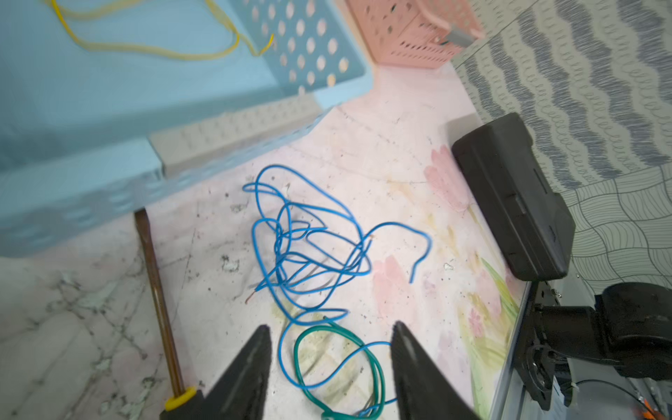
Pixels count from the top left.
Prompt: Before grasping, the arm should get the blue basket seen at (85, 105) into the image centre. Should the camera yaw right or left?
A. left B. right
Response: A. left

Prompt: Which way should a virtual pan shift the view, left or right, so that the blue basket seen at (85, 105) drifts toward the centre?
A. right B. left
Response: B. left

